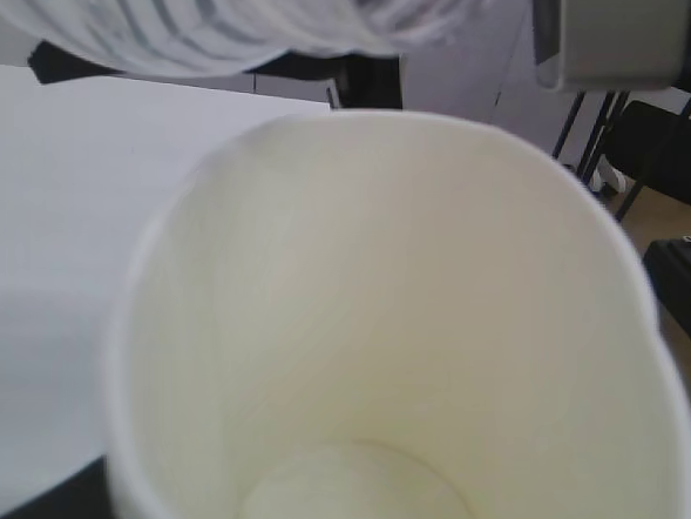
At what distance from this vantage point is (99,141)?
379 millimetres

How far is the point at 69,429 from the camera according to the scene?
21.5 centimetres

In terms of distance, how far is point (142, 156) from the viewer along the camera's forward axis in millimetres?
374

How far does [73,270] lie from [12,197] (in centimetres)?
7.3

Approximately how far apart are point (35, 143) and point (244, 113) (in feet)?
0.487

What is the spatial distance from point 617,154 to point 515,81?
1.588ft

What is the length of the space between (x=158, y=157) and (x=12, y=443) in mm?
214

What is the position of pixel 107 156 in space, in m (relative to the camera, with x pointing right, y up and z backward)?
(-0.150, 0.065, -0.365)

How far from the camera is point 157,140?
0.394m

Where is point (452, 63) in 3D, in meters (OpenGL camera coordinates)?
(0.309, 0.566, -1.662)

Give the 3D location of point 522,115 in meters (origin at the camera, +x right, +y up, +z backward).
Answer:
(0.552, 0.448, -1.789)

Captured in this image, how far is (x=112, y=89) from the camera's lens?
44.1 cm

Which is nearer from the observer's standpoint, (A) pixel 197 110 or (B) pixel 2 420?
(B) pixel 2 420

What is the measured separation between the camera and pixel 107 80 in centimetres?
45.2

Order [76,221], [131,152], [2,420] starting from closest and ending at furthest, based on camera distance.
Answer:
[2,420], [76,221], [131,152]

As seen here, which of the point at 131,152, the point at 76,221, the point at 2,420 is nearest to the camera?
the point at 2,420

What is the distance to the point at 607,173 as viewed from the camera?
208.9cm

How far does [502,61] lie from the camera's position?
1.668 metres

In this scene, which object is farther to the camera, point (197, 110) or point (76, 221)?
point (197, 110)

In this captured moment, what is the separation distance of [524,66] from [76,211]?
161.4 centimetres

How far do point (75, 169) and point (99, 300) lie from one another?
119 mm

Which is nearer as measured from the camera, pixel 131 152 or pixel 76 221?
pixel 76 221

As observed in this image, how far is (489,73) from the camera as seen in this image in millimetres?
1691
